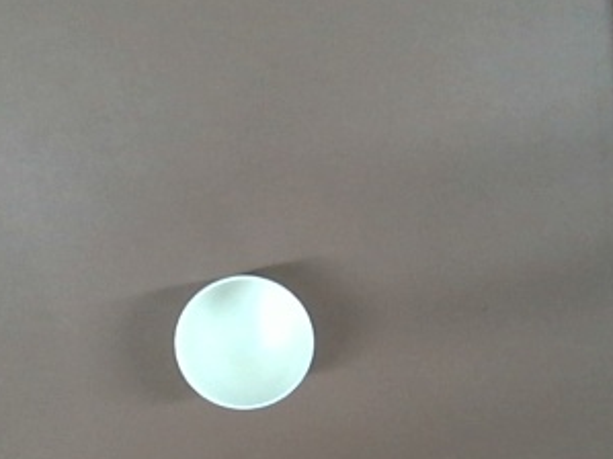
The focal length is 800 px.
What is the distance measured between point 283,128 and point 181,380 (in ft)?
0.585

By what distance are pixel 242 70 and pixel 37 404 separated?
0.258 meters

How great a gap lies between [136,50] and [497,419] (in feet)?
1.116

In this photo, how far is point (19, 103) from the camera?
0.501 metres

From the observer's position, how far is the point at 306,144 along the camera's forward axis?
0.519m

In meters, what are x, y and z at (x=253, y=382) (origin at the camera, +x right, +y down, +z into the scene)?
(-0.032, 0.092, 0.472)

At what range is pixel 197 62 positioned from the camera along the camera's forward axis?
50.9 cm

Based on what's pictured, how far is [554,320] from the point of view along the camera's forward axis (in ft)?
1.778

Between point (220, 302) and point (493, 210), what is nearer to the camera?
point (220, 302)

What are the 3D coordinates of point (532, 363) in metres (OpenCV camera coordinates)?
(0.152, 0.091, 0.543)

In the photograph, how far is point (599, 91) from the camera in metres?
0.533

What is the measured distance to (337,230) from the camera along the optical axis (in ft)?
1.721

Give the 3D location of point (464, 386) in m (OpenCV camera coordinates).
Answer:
(0.107, 0.107, 0.540)

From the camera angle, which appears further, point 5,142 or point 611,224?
point 611,224

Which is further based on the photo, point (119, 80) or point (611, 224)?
point (611, 224)

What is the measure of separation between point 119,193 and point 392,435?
0.802ft

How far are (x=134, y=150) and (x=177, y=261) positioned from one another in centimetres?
7.6

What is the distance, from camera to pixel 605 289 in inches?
21.40

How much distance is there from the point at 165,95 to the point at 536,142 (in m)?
0.239

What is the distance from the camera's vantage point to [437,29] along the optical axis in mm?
521

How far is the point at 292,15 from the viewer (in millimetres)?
512
